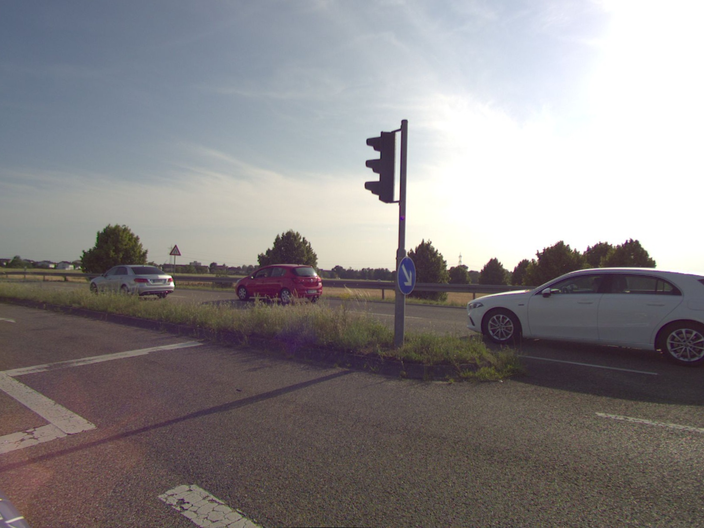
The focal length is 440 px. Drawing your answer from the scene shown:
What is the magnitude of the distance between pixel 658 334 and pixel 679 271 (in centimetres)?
99

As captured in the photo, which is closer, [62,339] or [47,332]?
[62,339]

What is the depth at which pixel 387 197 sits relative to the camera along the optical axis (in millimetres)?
7208

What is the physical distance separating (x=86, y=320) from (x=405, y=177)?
9477mm

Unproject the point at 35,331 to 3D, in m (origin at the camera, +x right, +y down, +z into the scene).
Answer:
(-7.10, 1.47, 9.46)

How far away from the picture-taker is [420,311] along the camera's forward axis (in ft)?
46.9

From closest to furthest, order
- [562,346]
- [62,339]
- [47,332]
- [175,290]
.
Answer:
[562,346] < [62,339] < [47,332] < [175,290]

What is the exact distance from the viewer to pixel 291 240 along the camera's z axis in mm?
36013

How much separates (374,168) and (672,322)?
5.08 metres

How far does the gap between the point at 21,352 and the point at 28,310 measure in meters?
8.40

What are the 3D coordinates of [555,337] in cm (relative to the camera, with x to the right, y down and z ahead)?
(351, 124, 783)

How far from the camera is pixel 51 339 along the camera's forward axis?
333 inches

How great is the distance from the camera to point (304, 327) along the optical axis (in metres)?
7.86

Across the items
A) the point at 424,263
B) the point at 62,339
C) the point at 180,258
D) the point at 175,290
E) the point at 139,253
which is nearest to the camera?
the point at 62,339

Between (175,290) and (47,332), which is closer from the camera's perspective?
(47,332)

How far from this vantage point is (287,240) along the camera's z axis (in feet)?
120

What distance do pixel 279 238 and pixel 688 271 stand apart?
32.2 metres

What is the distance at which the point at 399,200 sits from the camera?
23.3 feet

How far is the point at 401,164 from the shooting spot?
7088 millimetres

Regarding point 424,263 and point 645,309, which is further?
point 424,263

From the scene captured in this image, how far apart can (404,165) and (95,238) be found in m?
41.9

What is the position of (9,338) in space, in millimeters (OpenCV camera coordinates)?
(-7072, 1480, 8658)

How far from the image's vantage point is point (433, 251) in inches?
1488
